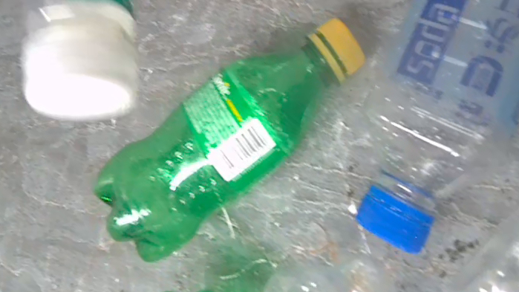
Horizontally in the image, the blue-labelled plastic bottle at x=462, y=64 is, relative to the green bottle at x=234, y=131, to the right.
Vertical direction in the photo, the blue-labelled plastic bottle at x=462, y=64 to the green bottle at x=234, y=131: down.
